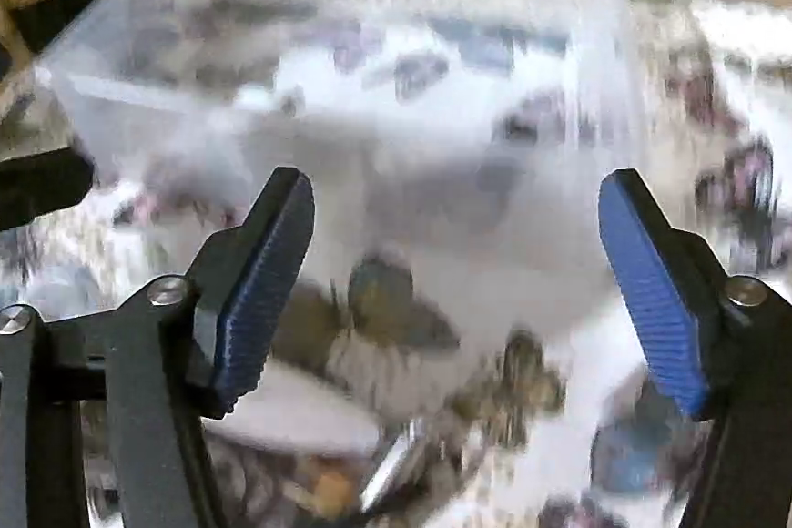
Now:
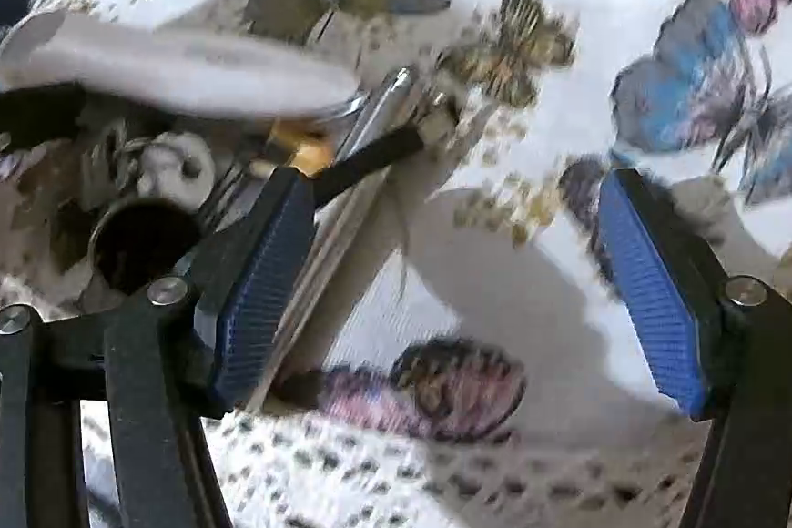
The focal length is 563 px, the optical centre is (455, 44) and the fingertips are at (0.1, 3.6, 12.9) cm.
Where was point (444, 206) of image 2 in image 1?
out of view
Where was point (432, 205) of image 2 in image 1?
out of view
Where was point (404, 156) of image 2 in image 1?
[412, 498]
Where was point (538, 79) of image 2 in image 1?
[531, 425]
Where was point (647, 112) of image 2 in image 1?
[619, 455]
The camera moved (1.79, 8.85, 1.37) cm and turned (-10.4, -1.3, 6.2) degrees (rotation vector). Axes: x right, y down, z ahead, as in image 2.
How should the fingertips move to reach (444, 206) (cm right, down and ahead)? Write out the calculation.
In image 1: out of view, so can't triangulate
Depth by eye ≈ 14.4 cm
Right of the camera ≈ -0.3 cm
Down from the camera ≈ 4.3 cm
Offset = (right, down, depth) − fingertips = (-0.3, 4.3, 14.4) − (0.1, 3.6, 12.9) = (-0.4, 0.7, 1.5) cm
If I closed now, would that point be between the fingertips? maybe
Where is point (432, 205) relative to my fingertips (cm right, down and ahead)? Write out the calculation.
In image 1: out of view, so can't triangulate
Depth by eye ≈ 14.4 cm
Right of the camera = (x − centre x) × depth ÷ focal length = (432 − 455) × 14.4 ÷ 563 = -0.6 cm
Down from the camera = (y − centre y) × depth ÷ focal length = (205 − 44) × 14.4 ÷ 563 = 4.1 cm
Offset = (right, down, depth) − fingertips = (-0.6, 4.1, 14.4) − (0.1, 3.6, 12.9) = (-0.7, 0.5, 1.5) cm
If I closed now, would that point be between the fingertips? maybe
